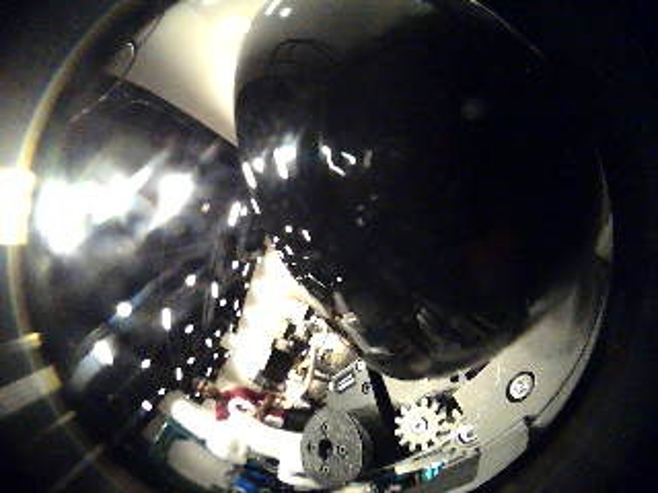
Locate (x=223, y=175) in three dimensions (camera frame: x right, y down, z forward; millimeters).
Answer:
(-2248, -1457, 2778)

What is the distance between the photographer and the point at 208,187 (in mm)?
2571

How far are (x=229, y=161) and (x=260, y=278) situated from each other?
4.258 meters

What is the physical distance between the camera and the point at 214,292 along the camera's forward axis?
3671 millimetres

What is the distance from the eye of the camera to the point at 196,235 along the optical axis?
8.834 feet

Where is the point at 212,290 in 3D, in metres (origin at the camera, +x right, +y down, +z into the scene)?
(-3.186, 1.330, 3.585)

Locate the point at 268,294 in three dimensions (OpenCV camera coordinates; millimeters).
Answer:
(-2221, 1953, 5450)

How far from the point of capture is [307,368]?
1514 mm

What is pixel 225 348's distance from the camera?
4958mm

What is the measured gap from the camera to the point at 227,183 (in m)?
2.997

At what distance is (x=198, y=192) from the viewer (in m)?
2.375

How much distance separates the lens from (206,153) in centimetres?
215.1

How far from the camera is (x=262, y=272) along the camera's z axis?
5629 mm

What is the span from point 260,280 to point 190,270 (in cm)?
298.8
